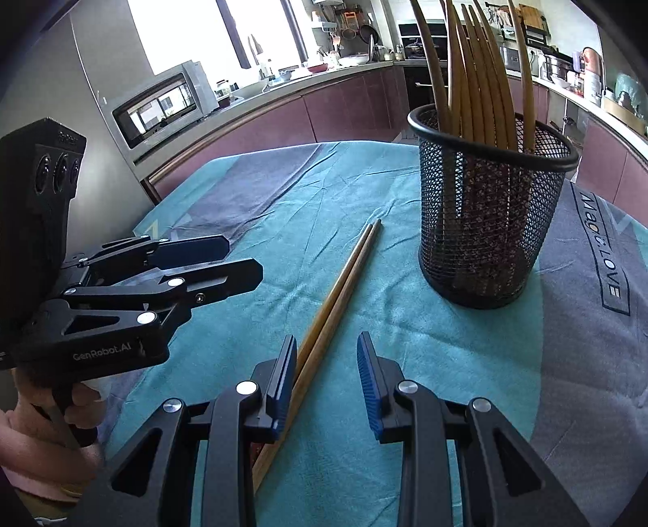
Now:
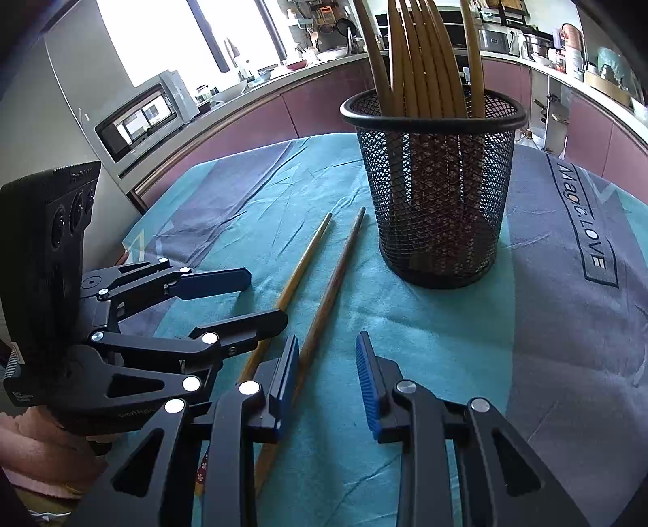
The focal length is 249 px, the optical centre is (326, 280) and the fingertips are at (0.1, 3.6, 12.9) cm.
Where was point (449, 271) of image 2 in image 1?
[490, 292]
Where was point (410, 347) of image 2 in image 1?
[450, 365]
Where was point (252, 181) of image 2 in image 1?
[278, 181]
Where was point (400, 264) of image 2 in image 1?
[443, 281]
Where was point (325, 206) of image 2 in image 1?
[360, 215]
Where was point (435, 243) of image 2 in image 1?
[480, 264]
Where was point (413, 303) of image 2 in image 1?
[453, 322]
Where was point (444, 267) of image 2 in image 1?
[486, 288]
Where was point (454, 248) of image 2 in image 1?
[496, 271]
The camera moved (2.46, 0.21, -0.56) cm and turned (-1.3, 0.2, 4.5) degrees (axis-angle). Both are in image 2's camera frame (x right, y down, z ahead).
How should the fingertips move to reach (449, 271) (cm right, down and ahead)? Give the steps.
Same point in image 1: (490, 292)
Lens distortion: too large to triangulate
Estimated depth ≈ 12.5 cm
Right of the camera ≈ 6.8 cm
Down from the camera ≈ -0.5 cm
Offset = (right, down, depth) − fingertips = (6.8, -0.5, 12.5) − (0.1, 3.6, 12.9) = (6.7, -4.1, -0.4) cm
Would the fingertips close on that exact spot? no
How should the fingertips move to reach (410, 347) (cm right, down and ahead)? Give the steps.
Same point in image 1: (450, 365)
Lens distortion: too large to triangulate
Estimated depth ≈ 12.0 cm
Right of the camera ≈ 4.3 cm
Down from the camera ≈ 3.5 cm
Offset = (right, down, depth) − fingertips = (4.3, 3.5, 12.0) − (0.1, 3.6, 12.9) = (4.2, -0.1, -0.9) cm
Would the fingertips close on that exact spot? maybe
